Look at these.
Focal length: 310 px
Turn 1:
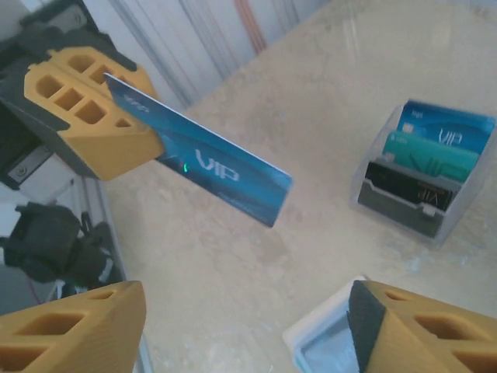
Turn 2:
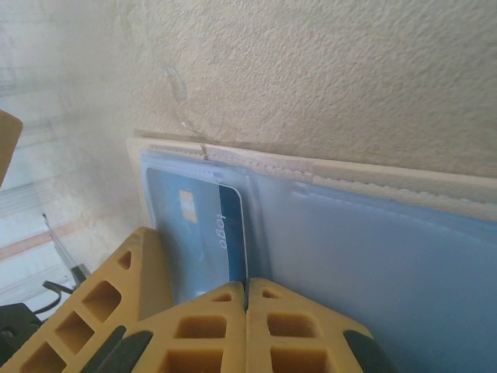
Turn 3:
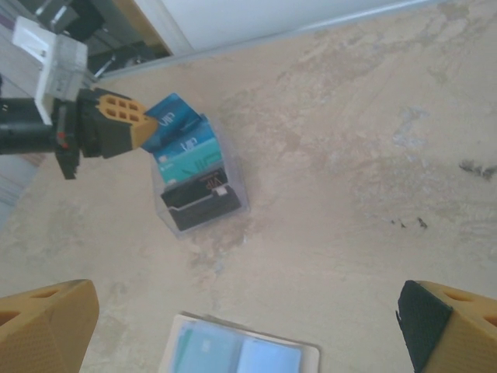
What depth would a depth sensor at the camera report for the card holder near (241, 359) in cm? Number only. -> 28.6
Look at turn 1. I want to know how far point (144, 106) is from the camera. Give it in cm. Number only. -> 12.4
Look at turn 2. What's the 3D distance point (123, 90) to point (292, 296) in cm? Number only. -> 11.3
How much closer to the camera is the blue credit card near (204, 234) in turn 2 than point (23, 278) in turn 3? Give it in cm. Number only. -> 39.3
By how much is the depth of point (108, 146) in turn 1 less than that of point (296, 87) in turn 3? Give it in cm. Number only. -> 31.6
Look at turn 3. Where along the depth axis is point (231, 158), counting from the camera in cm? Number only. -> 41.7
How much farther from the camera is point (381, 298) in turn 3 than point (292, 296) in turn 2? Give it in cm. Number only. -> 18.8
